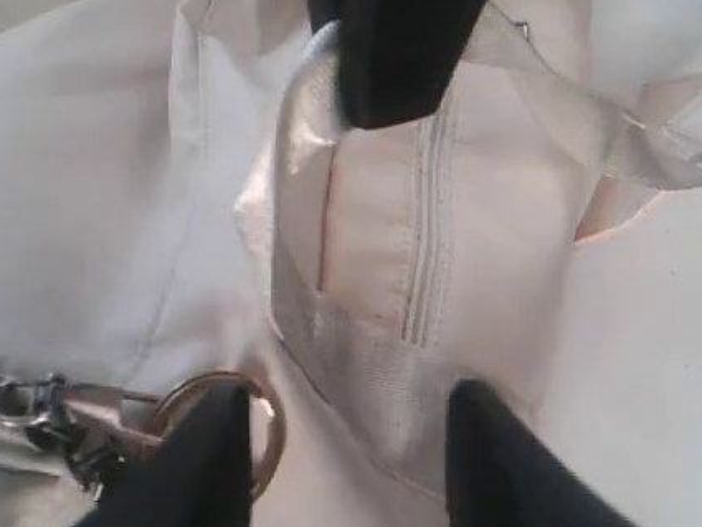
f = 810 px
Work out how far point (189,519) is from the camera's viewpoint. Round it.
roughly 9 cm

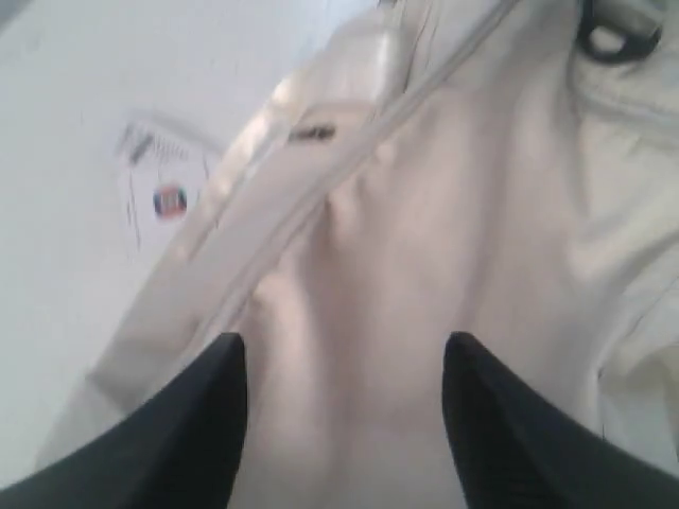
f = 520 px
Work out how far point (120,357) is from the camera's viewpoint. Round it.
roughly 26 cm

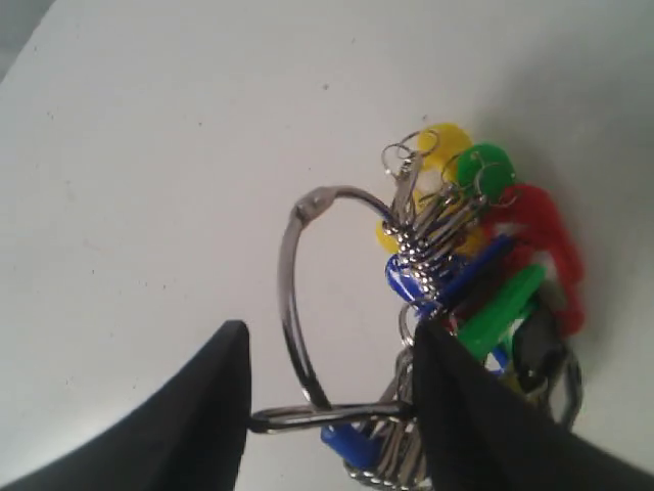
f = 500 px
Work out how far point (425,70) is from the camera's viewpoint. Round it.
roughly 23 cm

